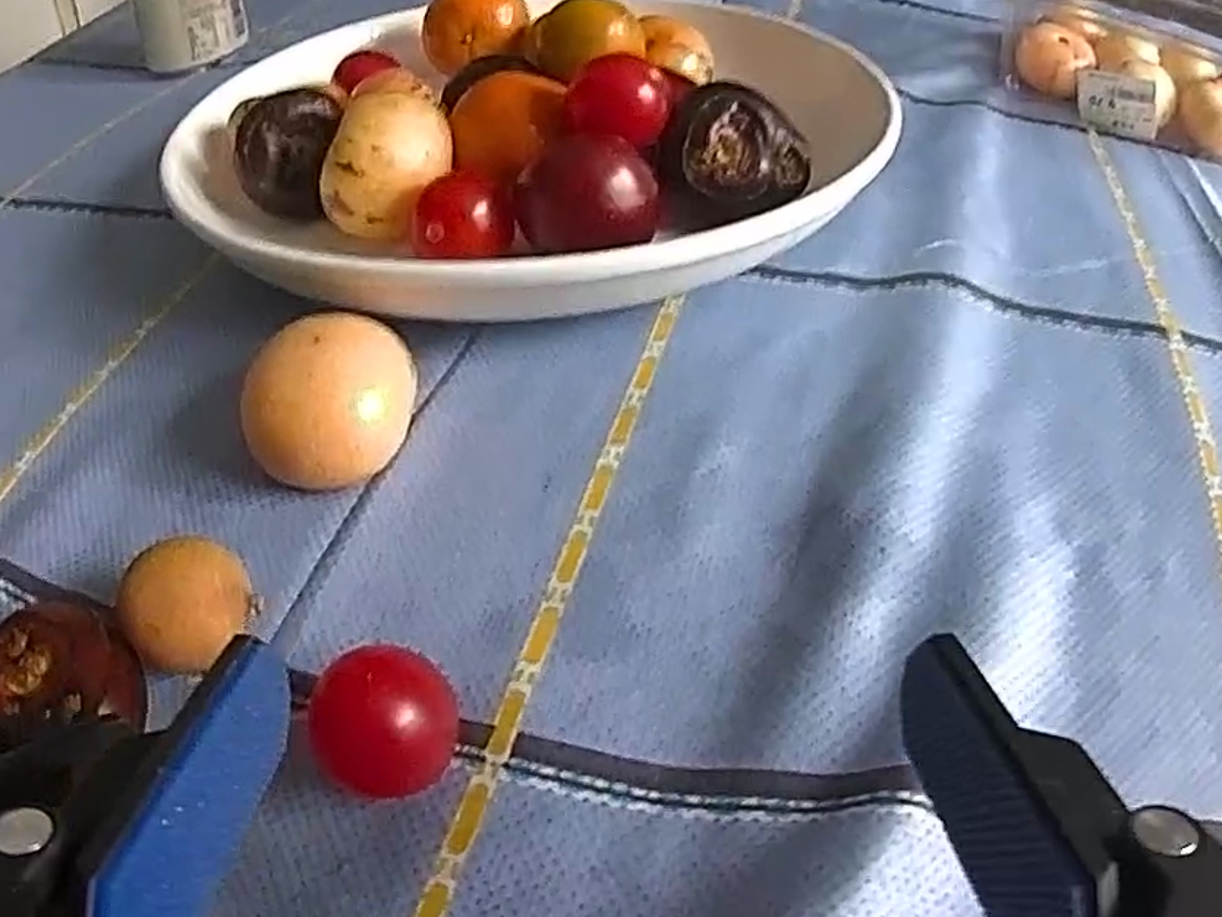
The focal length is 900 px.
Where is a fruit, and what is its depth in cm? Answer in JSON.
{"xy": [331, 383], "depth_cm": 19.4}
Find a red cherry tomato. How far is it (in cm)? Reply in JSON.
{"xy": [381, 714], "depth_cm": 14.0}
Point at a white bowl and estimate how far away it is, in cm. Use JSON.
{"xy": [837, 98], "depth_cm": 31.2}
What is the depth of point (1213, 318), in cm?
24.5
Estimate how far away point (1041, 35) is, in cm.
37.7
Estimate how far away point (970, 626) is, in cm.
16.9
